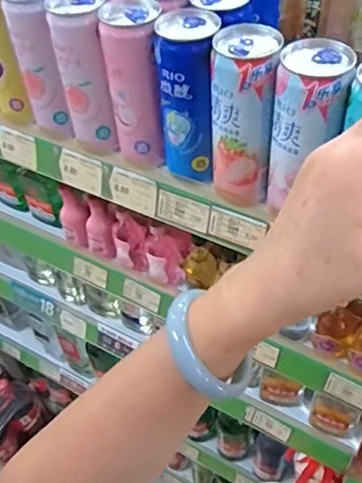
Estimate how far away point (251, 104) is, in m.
0.433
